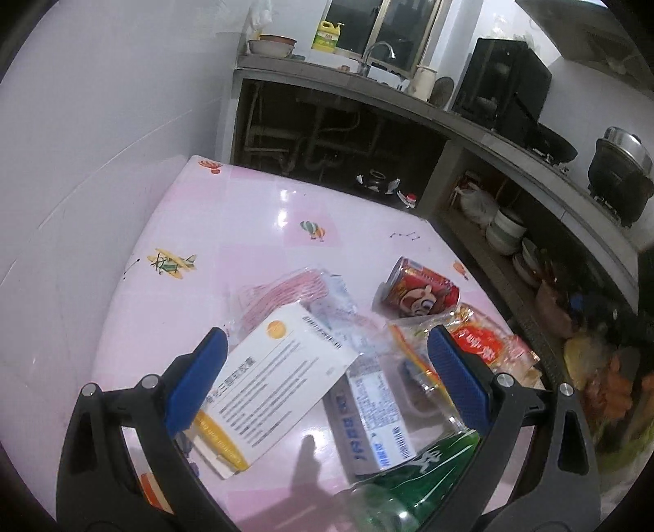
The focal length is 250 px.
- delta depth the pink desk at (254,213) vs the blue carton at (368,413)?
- 0.24 m.
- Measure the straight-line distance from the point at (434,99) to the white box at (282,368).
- 1.80 m.
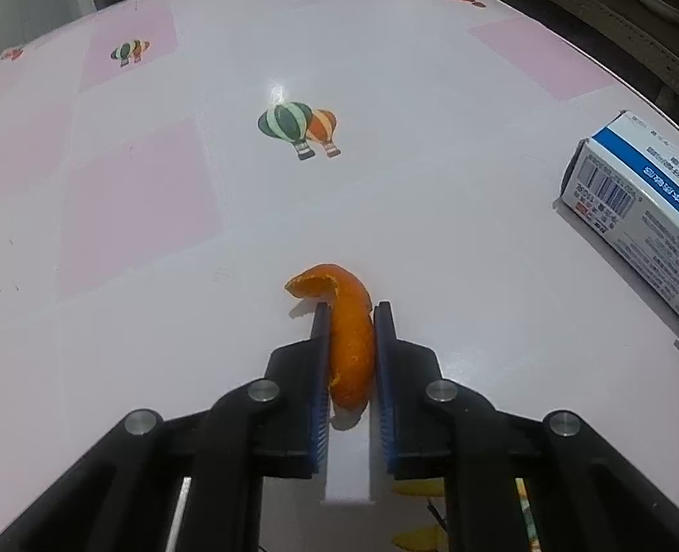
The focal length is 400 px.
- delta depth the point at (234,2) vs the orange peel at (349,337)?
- 0.19 m.
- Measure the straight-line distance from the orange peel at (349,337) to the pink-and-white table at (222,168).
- 0.12 m.
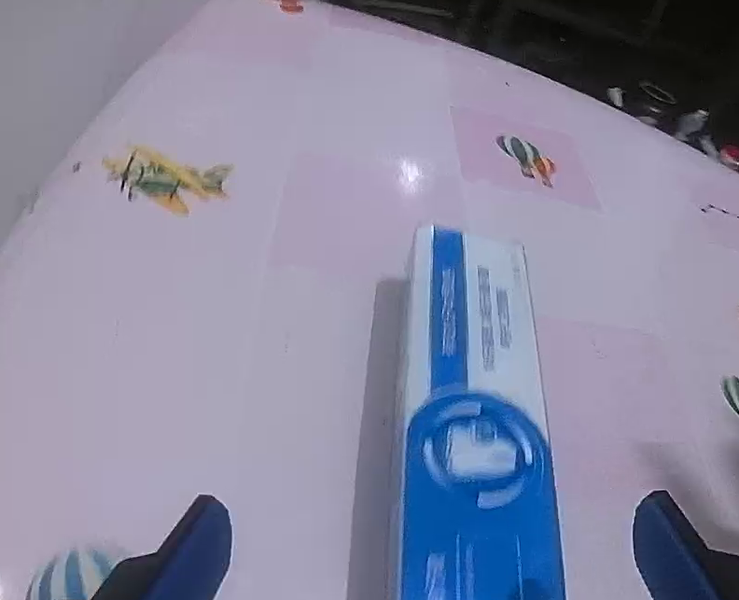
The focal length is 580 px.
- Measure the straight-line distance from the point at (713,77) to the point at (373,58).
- 1.32 m.
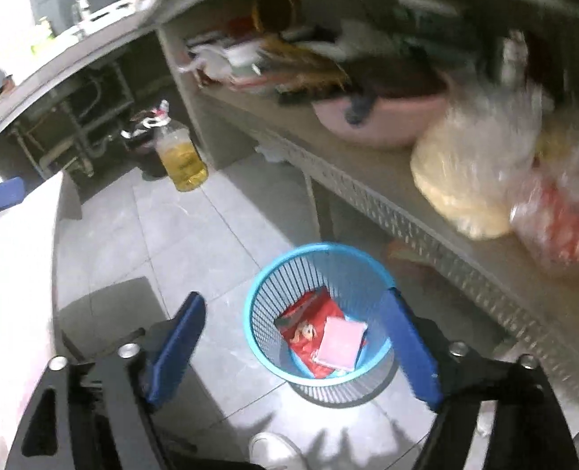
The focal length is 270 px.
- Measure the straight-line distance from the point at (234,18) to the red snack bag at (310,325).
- 1.01 m.
